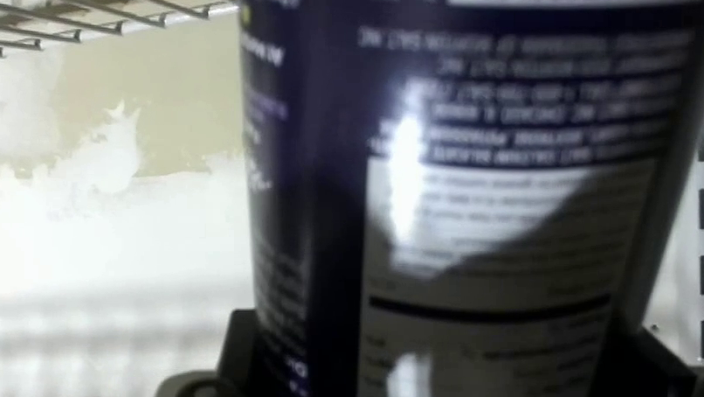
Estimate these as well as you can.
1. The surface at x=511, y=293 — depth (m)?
0.098 meters
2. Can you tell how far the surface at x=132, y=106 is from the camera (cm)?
37.5 centimeters
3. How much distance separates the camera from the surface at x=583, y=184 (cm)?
9.2 centimeters
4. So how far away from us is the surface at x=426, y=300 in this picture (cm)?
9.8 centimeters
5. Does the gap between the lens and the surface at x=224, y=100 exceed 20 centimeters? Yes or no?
Yes
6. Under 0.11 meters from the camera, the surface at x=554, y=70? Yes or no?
Yes
